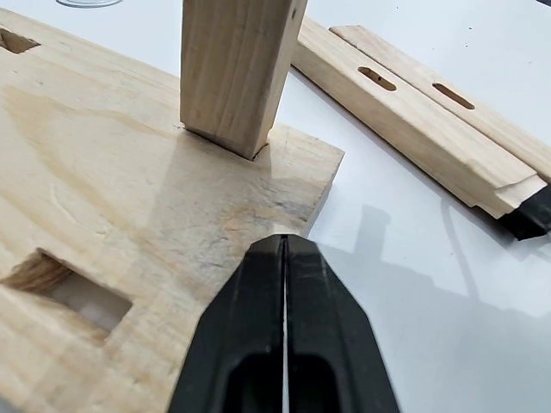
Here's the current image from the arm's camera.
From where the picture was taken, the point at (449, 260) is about 0.131 metres away.
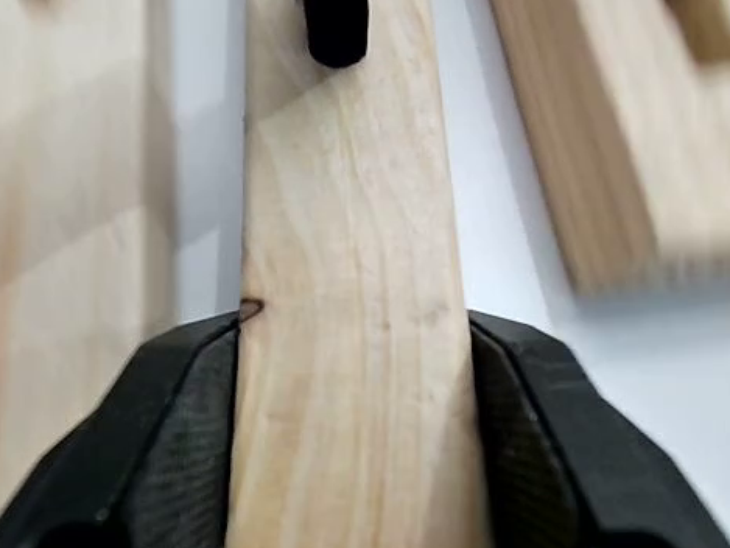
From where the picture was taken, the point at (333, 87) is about 0.103 metres away.
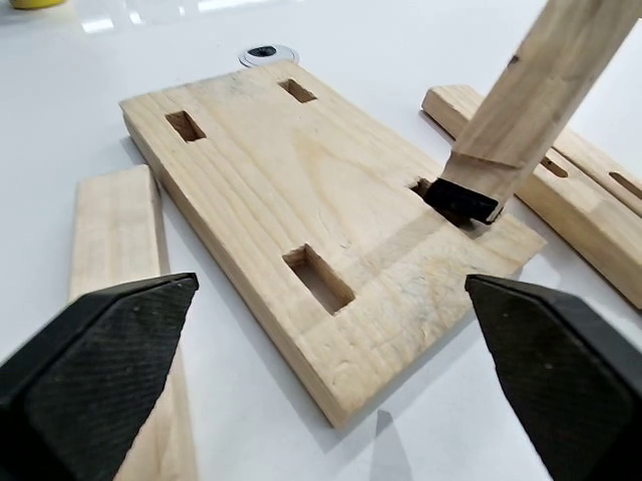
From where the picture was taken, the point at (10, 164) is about 0.197 metres away.
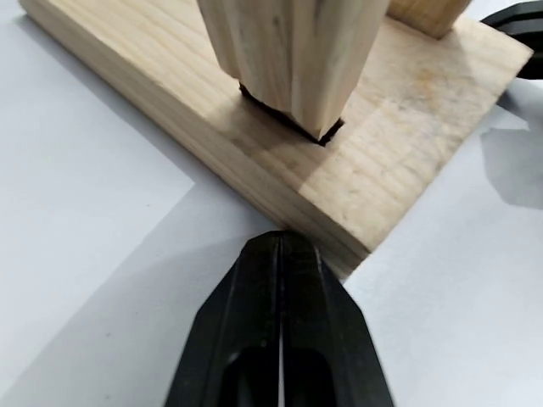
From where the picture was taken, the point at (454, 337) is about 0.089 metres away.
